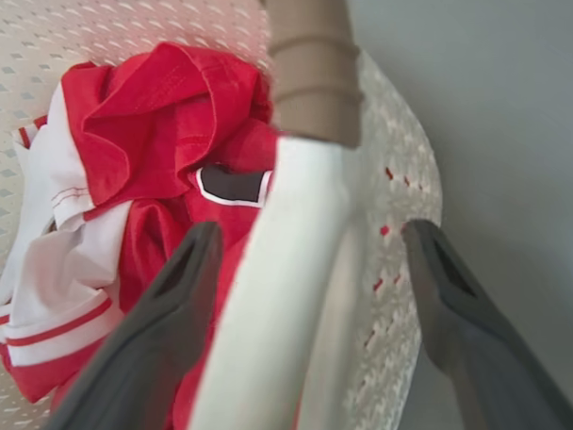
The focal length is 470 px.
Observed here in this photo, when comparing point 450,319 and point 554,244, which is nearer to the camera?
point 450,319

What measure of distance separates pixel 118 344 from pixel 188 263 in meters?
0.02

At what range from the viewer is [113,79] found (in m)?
0.22

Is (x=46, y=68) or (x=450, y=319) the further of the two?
(x=46, y=68)

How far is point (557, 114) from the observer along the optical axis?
0.19 m

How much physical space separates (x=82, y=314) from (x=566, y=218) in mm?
209

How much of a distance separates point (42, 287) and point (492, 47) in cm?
22.6

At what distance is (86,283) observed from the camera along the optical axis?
20.9cm

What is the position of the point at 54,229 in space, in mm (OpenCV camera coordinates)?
(-114, 7, 227)

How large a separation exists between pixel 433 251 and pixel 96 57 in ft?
0.64

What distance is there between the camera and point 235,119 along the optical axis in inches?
7.71

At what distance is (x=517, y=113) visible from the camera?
0.640 feet

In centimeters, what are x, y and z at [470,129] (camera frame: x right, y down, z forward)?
(8.3, -3.8, 20.4)

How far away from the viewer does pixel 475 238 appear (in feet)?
0.66

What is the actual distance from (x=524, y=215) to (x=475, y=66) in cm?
7.1

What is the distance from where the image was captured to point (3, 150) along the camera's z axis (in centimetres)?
24.6

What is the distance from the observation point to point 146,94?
0.20 metres

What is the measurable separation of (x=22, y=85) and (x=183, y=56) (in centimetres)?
9.9

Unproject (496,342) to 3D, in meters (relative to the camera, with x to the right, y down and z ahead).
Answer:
(0.034, 0.021, 0.074)

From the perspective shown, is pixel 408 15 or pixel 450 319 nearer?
pixel 450 319

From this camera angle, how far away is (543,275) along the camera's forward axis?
0.614 feet
